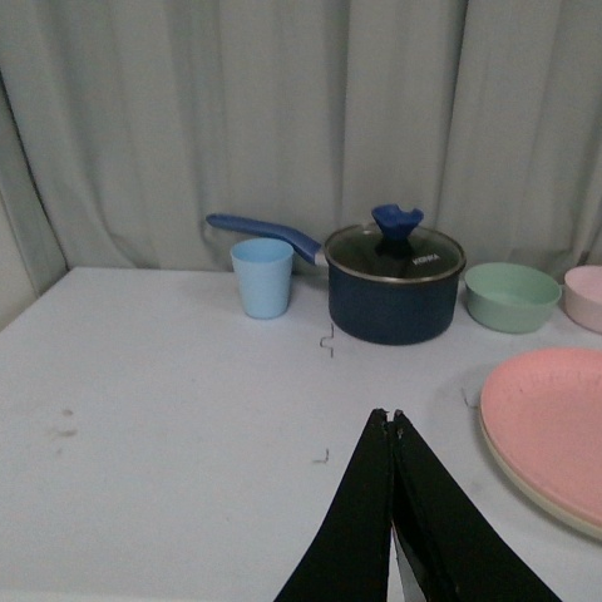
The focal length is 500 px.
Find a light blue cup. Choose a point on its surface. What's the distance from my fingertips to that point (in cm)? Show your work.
Where the fingertips would meet: pixel (376, 413), depth ≈ 10.2 cm
Light blue cup: pixel (261, 260), depth ≈ 64.4 cm
Forward = object depth - fingertip depth = 64.4 - 10.2 = 54.2 cm
Right of the fingertips ≈ -10.0 cm
Down from the fingertips ≈ -8.3 cm
Total distance = sqrt(forward^2 + right^2 + down^2) = sqrt(54.2^2 + (-10.0)^2 + (-8.3)^2) = 55.7 cm
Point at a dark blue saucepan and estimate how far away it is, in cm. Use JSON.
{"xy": [395, 269], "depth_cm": 55.6}
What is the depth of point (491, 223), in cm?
66.8
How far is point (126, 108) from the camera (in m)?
0.59
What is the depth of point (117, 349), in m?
0.57
